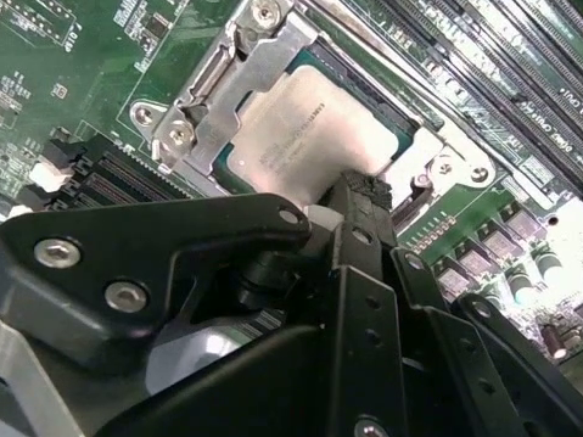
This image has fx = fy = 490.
From where this photo was taken, how far away is the cpu cover at pixel (256, 55)?

That's 0.137 m.

How much extra distance from the camera does the point at (147, 77) have compared with the point at (581, 56)?

Around 0.023 m deeper.

distance camera the point at (502, 224)

Around 0.157 m.

What distance is the point at (360, 334) from the camera at?

About 0.080 m.

Depth of the point at (353, 82) from the viewer?

Its depth is about 0.139 m.

Please report the distance between the lens and the point at (411, 150).

Estimated at 0.145 m.

What depth does the camera see the point at (447, 390) at?

Its depth is about 0.081 m.

